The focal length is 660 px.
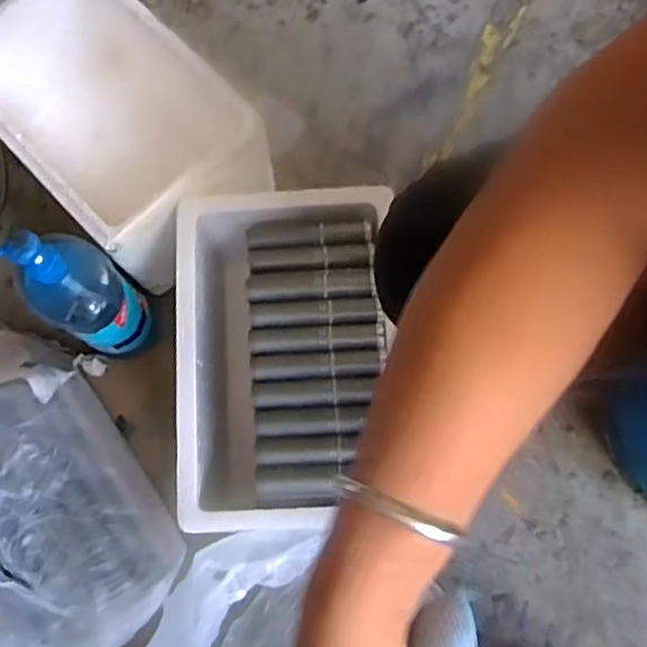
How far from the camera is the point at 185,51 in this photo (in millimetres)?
750

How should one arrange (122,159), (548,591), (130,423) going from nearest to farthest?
(548,591) → (130,423) → (122,159)

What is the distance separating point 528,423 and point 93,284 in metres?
0.53

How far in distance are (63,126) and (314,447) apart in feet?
1.79

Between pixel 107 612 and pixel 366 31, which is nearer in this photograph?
pixel 107 612

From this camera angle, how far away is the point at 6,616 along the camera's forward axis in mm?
674

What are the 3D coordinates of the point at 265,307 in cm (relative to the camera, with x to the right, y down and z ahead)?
(-5.7, -1.5, 64.7)

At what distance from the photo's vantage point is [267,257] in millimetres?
681

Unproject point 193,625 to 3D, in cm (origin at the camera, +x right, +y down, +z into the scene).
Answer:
(-11.7, 27.3, 58.6)

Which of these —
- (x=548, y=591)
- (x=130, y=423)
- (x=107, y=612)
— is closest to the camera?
(x=107, y=612)

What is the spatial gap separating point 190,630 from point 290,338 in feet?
0.92

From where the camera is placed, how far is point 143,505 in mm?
699

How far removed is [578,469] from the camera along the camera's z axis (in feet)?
2.45

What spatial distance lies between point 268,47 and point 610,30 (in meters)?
0.46

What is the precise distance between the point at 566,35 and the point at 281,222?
507 mm

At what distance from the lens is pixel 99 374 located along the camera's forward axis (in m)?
0.78

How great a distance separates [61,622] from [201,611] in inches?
7.01

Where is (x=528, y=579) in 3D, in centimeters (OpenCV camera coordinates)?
(22.2, 27.7, 71.6)

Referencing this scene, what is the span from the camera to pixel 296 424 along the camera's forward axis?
60.8 centimetres

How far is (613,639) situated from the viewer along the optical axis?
701mm

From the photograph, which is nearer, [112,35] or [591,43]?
[112,35]

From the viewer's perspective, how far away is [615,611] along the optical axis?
27.87 inches

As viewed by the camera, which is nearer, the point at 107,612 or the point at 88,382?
the point at 107,612
